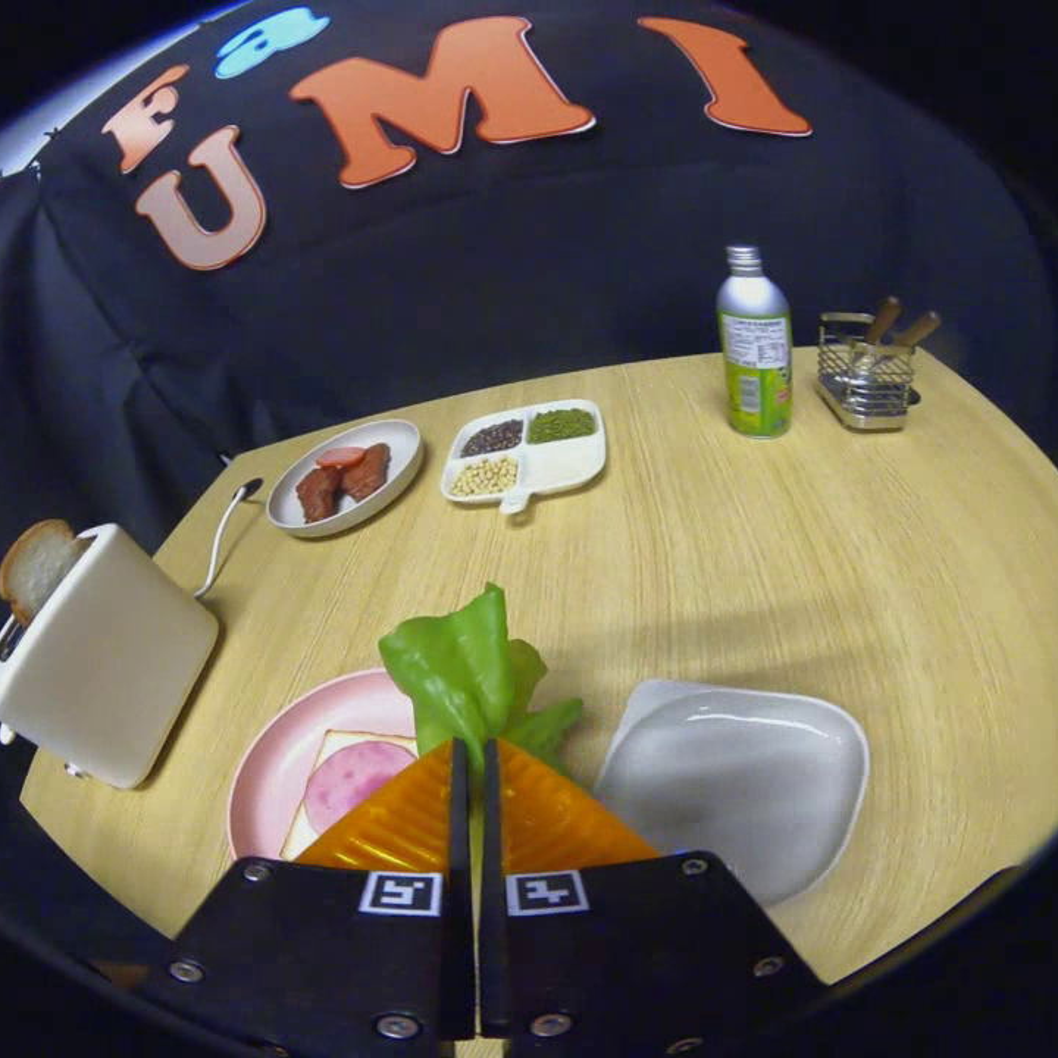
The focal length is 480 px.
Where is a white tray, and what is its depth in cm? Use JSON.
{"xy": [559, 465], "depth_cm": 42.1}
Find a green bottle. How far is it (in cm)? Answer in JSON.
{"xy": [754, 310], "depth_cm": 29.0}
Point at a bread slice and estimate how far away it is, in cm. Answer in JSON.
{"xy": [337, 739], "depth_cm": 25.6}
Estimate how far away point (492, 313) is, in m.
0.634
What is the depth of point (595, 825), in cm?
8.9
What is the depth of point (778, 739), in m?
0.194
